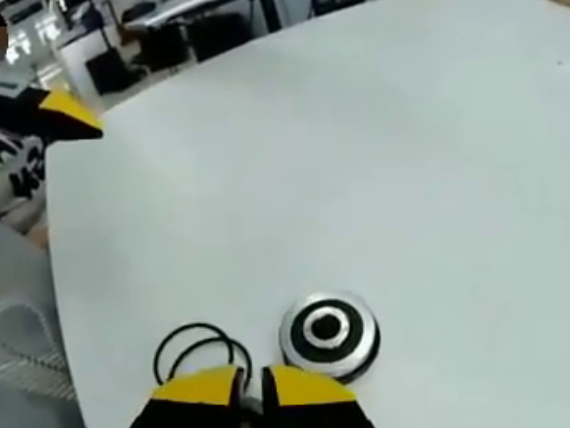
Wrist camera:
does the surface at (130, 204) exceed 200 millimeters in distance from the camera Yes
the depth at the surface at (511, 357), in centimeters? 12.8 centimeters
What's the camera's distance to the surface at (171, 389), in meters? 0.083 meters
